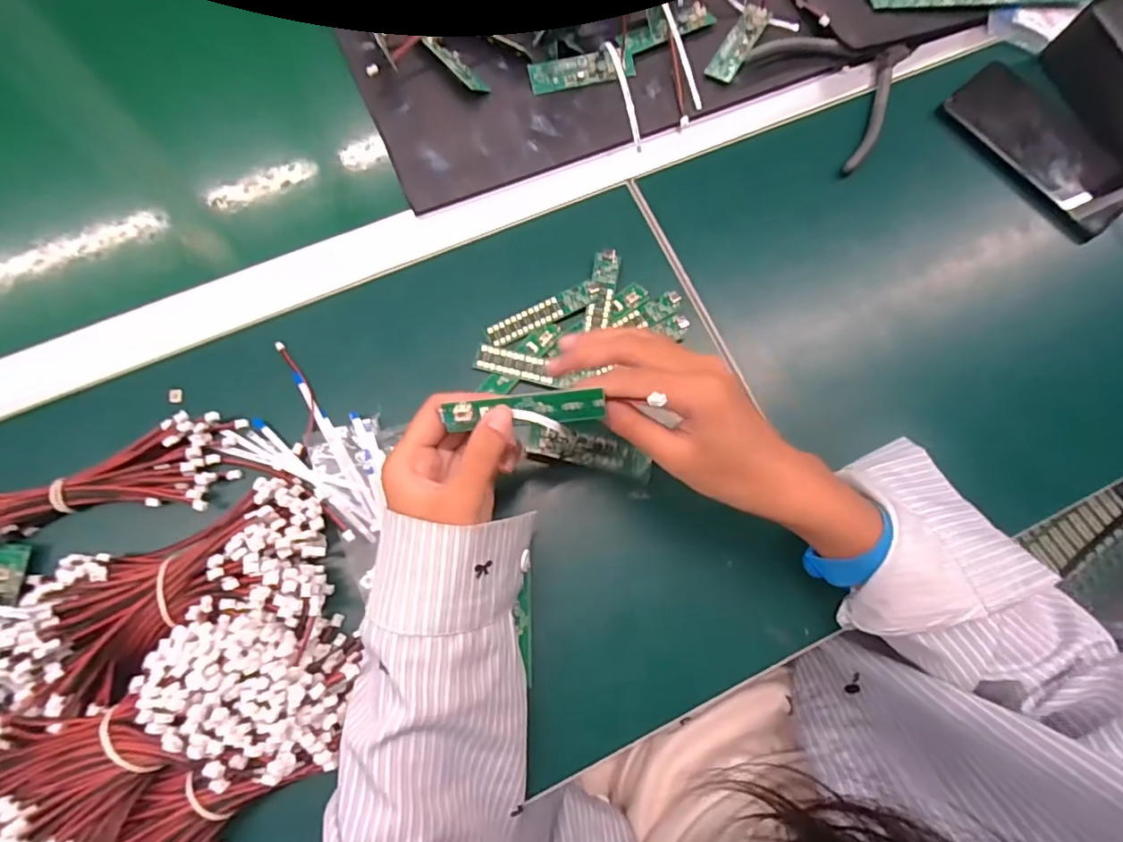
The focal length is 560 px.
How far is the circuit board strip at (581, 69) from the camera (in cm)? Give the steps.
Edge pixels: (529, 81), (633, 60)
True size ≈ 8.1 cm
Apparent size = √((633 − 529)² + (81 − 60)²) = 106 px
Distance from the camera = focal length × true size ÷ apparent size = 560 × 8.1 ÷ 106 = 42.8 cm
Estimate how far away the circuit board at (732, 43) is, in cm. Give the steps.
Edge pixels: (763, 6), (715, 81)
True size ≈ 6.9 cm
Apparent size = √((763 − 715)² + (81 − 6)²) = 89 px
Distance from the camera = focal length × true size ÷ apparent size = 560 × 6.9 ÷ 89 = 43.4 cm
